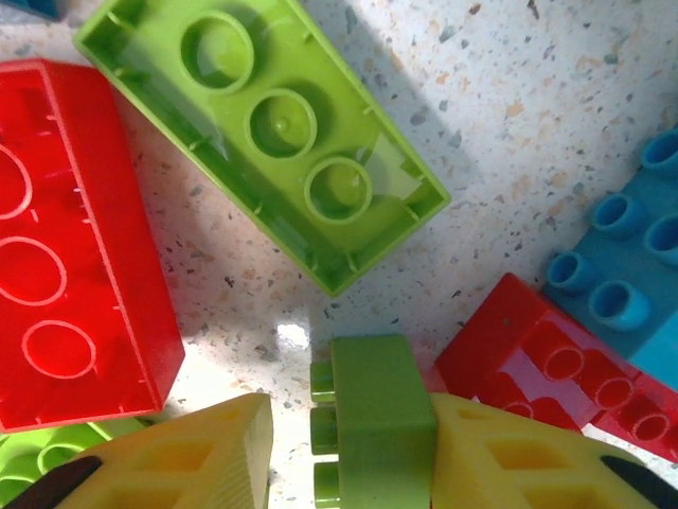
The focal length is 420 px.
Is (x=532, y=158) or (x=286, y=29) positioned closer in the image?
(x=286, y=29)

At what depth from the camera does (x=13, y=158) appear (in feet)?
0.21

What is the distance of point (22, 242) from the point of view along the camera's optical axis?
0.233ft

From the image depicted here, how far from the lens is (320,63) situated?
0.07 metres

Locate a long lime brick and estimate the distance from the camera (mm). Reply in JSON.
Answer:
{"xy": [265, 138], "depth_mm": 77}

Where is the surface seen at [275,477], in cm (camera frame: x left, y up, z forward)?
(1.9, -6.5, 12.3)

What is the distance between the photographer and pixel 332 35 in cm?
8.1

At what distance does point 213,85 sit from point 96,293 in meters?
0.04

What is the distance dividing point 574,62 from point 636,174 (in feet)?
0.10

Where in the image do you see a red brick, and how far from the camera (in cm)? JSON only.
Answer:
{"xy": [64, 233], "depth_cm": 7.2}

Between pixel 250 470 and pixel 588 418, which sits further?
pixel 588 418

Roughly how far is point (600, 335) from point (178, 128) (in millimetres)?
91

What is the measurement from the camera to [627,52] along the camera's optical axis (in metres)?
0.09

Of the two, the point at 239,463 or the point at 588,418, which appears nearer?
the point at 239,463

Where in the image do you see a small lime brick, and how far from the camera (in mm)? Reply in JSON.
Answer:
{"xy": [371, 414], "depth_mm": 78}

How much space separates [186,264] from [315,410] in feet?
0.14

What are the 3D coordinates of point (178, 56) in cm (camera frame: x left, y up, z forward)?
(2.7, 3.4, 6.9)

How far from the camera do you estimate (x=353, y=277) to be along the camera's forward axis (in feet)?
0.28

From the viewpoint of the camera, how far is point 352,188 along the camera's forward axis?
0.269 ft

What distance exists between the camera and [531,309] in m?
0.09
